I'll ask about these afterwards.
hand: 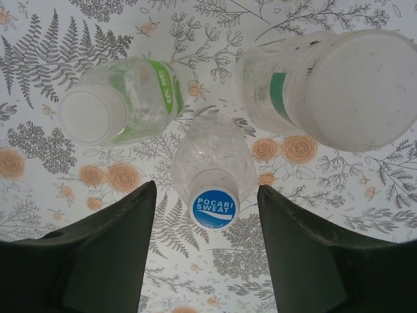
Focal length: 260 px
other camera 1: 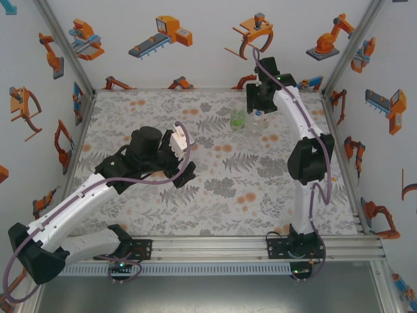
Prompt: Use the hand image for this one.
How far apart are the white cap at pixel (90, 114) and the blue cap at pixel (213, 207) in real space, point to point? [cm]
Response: 8

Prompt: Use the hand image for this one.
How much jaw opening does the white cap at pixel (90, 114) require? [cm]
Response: 3

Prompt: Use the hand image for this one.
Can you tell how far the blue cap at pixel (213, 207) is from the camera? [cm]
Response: 14

